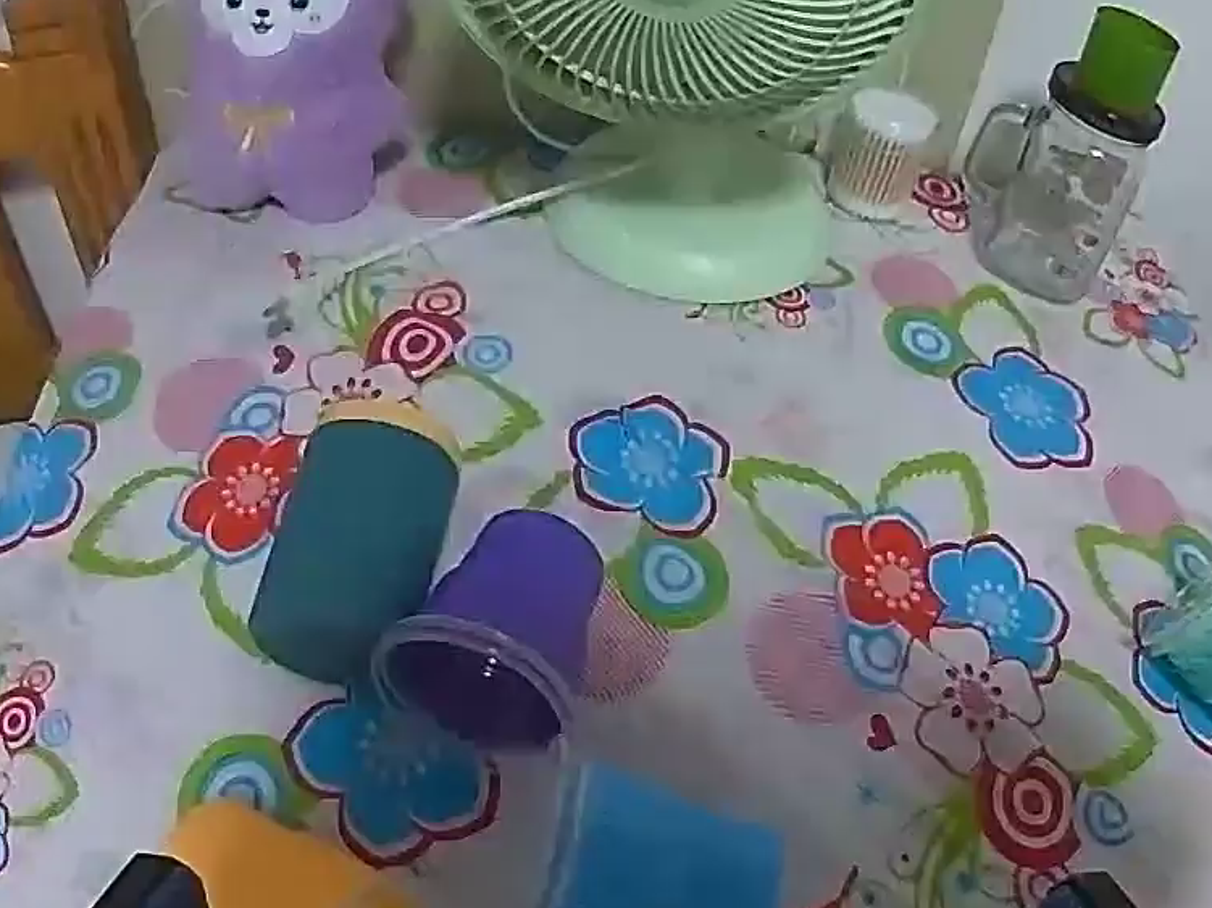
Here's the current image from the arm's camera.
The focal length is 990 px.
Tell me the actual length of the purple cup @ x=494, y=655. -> The estimate for the length of the purple cup @ x=494, y=655 is 9.4 cm.
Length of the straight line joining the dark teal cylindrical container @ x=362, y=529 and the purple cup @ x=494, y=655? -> In the real scene, the dark teal cylindrical container @ x=362, y=529 and the purple cup @ x=494, y=655 are separated by 8.6 cm, point to point.
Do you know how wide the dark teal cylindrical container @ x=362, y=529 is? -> The width of the dark teal cylindrical container @ x=362, y=529 is 6.6 cm.
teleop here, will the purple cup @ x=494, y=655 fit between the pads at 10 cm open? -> Yes
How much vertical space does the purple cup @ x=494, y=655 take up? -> As it sits, the purple cup @ x=494, y=655 is 7.6 cm tall.
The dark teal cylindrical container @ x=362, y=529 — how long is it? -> The maximum extent of the dark teal cylindrical container @ x=362, y=529 is roughly 11.9 cm.
